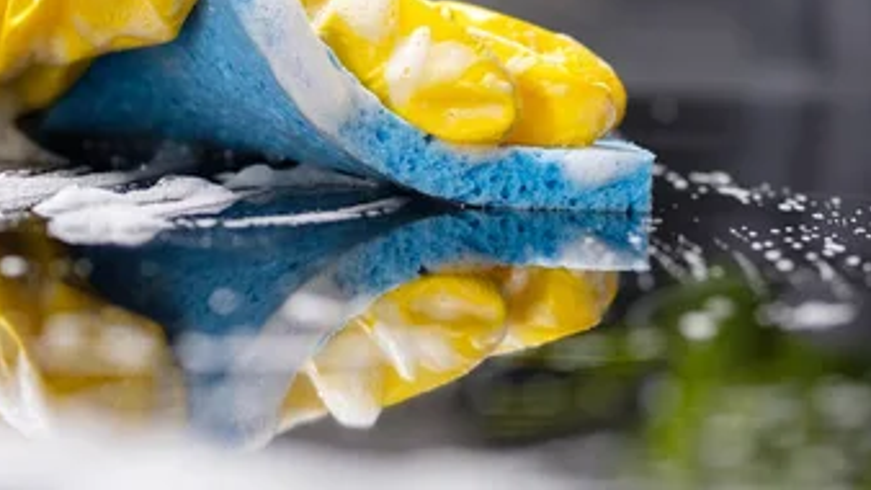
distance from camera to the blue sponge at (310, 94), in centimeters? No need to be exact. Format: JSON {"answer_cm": 56}
